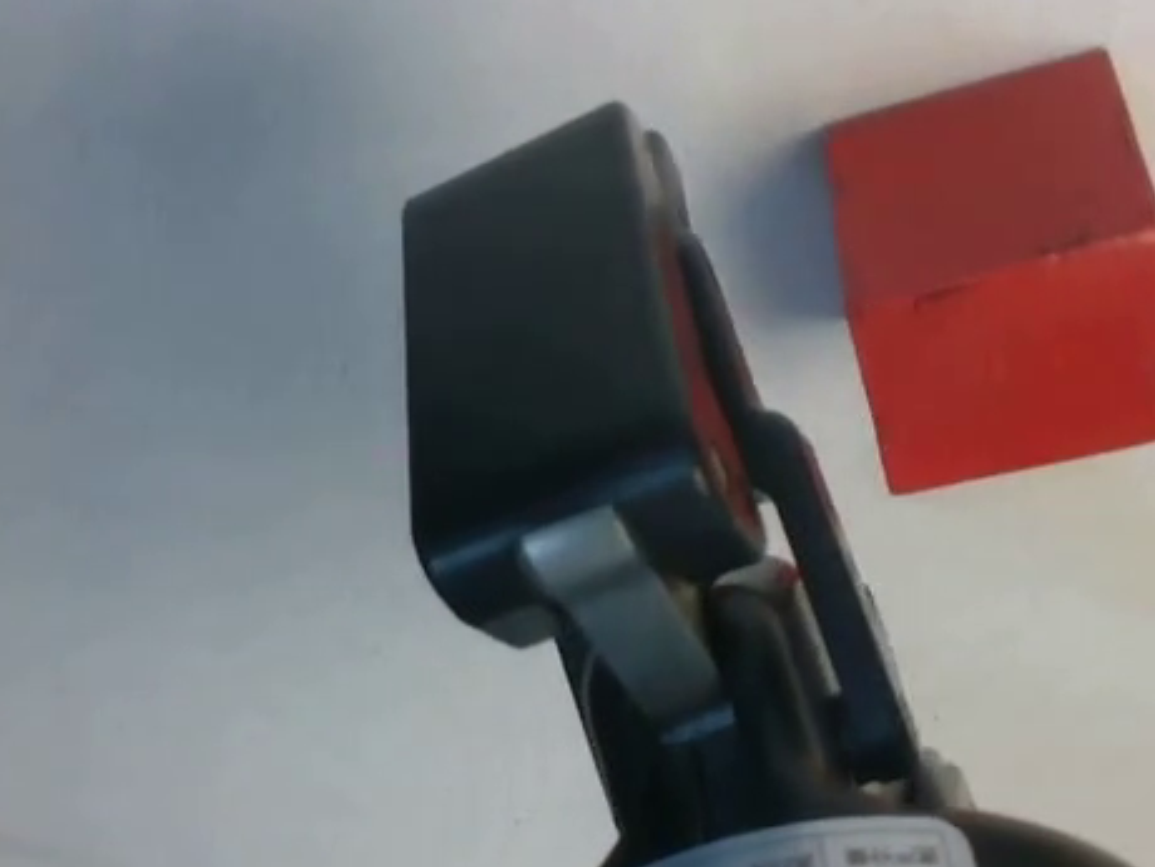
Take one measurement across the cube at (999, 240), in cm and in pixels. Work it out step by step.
Real size ≈ 6.9 cm
Edge pixels: (963, 85), (1051, 462)
Size in the image = √((1051 − 963)² + (462 − 85)²) = 387 px
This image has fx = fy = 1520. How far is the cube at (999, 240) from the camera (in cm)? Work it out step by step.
Distance = focal length × real size / size in the image = 1520 × 6.9 / 387 = 27.1 cm
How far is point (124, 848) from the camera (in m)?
0.505
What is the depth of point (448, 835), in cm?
49.5
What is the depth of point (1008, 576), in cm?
38.4
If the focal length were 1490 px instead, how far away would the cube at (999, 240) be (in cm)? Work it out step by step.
Distance = focal length × real size / size in the image = 1490 × 6.9 / 387 = 26.6 cm
